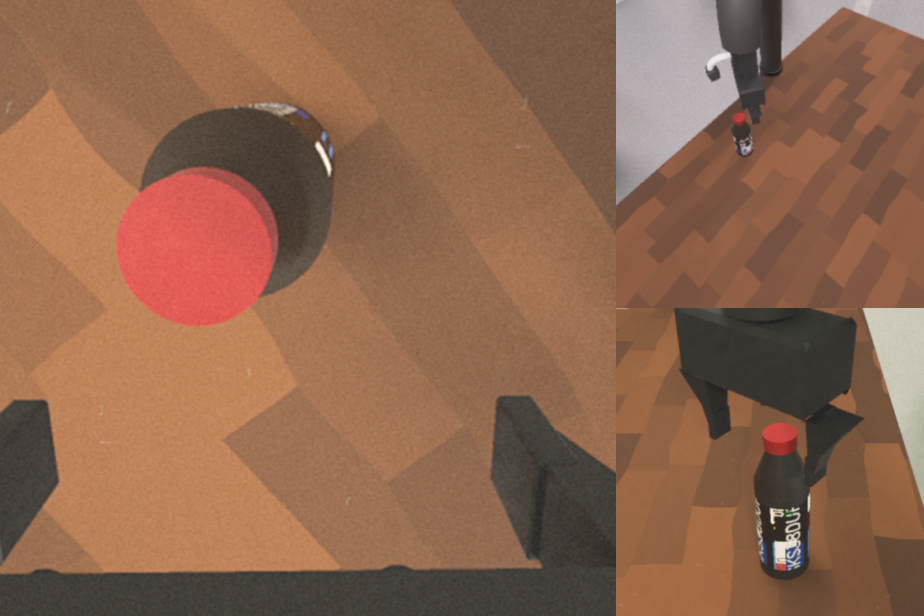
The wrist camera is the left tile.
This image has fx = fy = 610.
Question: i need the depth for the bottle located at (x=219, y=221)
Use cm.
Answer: 11.6 centimetres

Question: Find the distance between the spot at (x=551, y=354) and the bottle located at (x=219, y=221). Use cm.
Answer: 22.5 centimetres

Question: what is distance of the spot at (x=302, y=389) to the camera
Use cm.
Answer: 30.6 centimetres

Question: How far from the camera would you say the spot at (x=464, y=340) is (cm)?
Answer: 29.3 centimetres

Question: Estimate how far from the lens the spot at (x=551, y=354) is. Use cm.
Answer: 29.3 centimetres

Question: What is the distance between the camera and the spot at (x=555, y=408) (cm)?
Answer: 30.3 centimetres

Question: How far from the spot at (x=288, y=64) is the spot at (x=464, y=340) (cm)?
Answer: 15.0 centimetres

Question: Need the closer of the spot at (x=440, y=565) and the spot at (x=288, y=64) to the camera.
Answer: The spot at (x=288, y=64)

